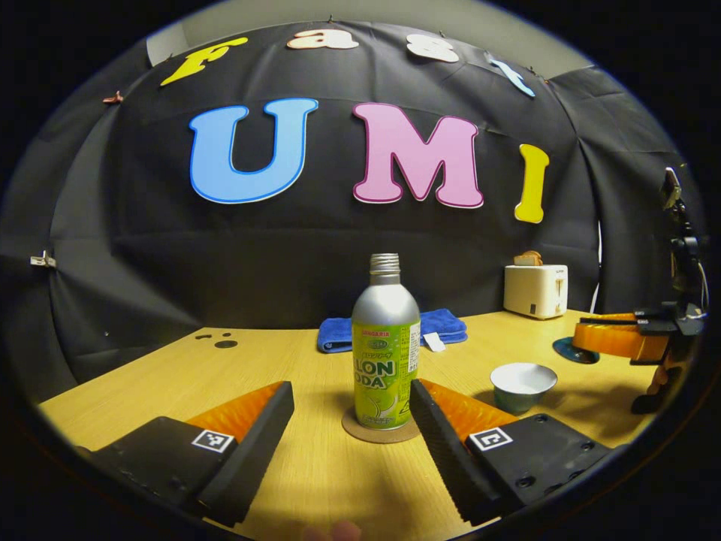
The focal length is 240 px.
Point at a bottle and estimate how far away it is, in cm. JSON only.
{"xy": [385, 316], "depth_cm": 18.3}
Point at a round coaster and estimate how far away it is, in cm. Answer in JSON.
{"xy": [378, 436], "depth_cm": 17.9}
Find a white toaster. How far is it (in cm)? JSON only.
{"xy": [535, 282], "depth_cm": 51.1}
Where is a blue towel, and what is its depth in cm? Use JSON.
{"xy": [438, 321], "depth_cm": 51.4}
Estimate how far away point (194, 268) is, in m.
0.469
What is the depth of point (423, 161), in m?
0.482
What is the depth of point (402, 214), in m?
0.510
